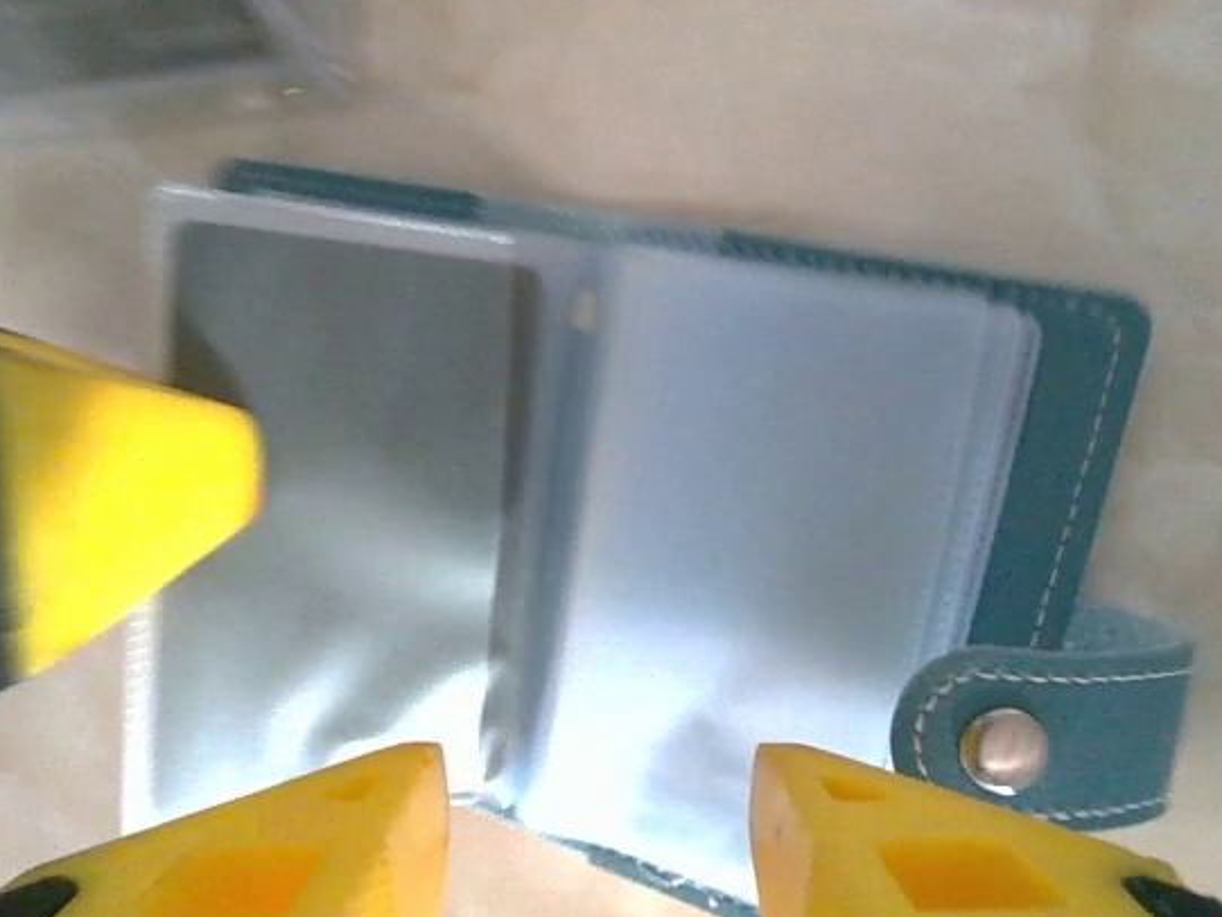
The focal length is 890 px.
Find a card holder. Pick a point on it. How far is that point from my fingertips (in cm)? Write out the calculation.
Where the fingertips would meet: pixel (602, 787), depth: about 9.3 cm
Card holder: pixel (638, 583), depth: about 13.4 cm
Forward = object depth - fingertip depth = 13.4 - 9.3 = 4.1 cm
Right of the fingertips: about 0.6 cm
Down from the fingertips: about -1.5 cm
Total distance = sqrt(forward^2 + right^2 + down^2) = sqrt(4.1^2 + 0.6^2 + (-1.5)^2) = 4.4 cm
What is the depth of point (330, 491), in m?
0.131
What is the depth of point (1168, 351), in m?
0.117
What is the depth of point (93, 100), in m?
0.184
